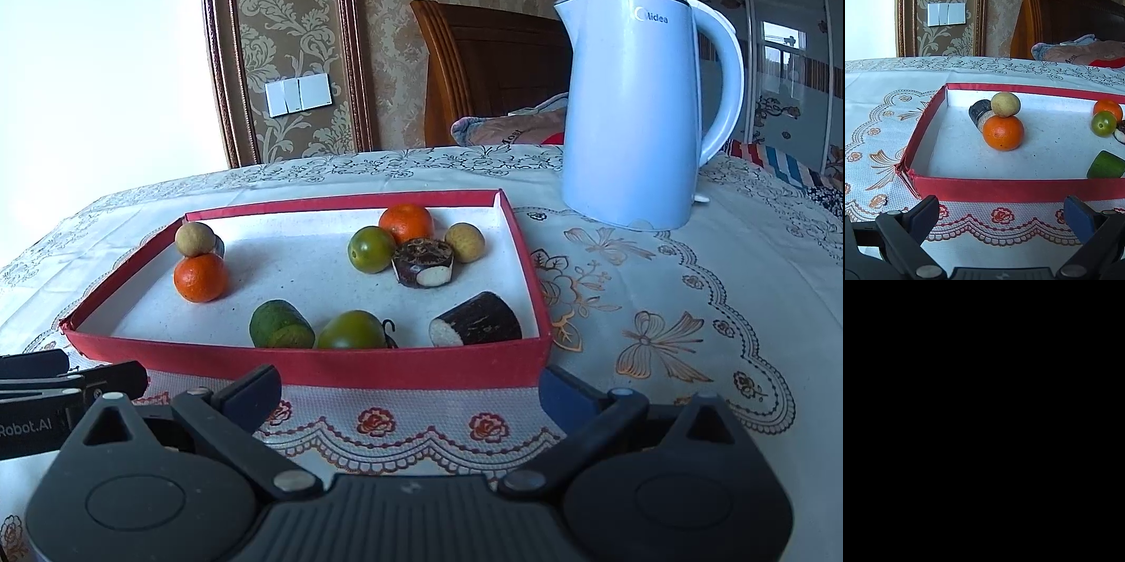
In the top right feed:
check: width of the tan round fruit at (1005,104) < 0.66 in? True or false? False
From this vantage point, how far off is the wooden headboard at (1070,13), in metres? About 1.368 m
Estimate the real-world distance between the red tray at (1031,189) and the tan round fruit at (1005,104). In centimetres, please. About 9.5 cm
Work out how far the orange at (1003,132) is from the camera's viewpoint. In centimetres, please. About 24.8 cm
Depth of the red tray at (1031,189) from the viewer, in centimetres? About 19.0 cm
